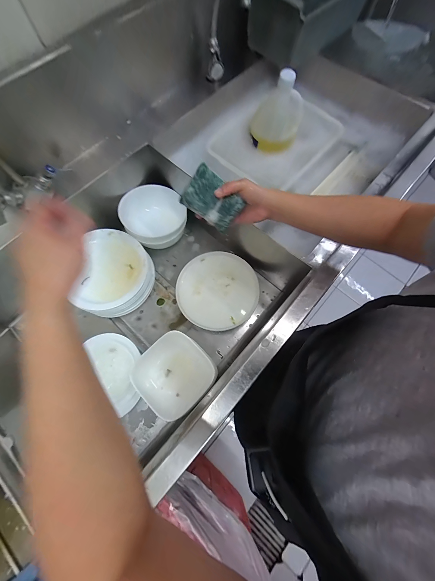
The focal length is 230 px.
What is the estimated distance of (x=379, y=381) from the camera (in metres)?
0.18

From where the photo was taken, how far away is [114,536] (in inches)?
5.69

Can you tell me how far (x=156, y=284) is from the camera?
2.298 ft

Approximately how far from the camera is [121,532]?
0.15m

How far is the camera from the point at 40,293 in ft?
0.64

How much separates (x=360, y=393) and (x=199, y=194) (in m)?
0.38

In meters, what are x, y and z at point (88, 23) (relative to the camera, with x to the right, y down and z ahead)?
(-0.267, -0.553, 0.472)

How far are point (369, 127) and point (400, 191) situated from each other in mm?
253

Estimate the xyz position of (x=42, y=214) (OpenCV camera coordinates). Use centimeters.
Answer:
(-17.8, -7.8, 23.3)

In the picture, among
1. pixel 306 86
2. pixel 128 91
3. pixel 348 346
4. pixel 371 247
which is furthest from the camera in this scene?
pixel 306 86

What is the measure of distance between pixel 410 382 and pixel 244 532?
770 millimetres

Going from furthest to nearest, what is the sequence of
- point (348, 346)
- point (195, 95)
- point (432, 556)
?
point (195, 95) → point (348, 346) → point (432, 556)

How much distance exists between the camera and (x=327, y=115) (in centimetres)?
74.6

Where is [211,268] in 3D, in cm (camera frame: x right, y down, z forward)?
(-1.9, -6.4, 67.9)

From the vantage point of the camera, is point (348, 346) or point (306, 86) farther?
point (306, 86)

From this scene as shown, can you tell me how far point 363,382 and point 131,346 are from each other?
21.47 inches

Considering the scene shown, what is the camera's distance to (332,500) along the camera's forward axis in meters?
0.16

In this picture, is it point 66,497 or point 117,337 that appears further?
point 117,337

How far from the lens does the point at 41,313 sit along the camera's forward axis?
189 mm

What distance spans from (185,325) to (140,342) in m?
0.13

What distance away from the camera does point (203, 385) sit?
0.49m

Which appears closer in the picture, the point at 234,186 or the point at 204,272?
the point at 234,186

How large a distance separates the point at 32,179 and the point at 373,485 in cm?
70.5
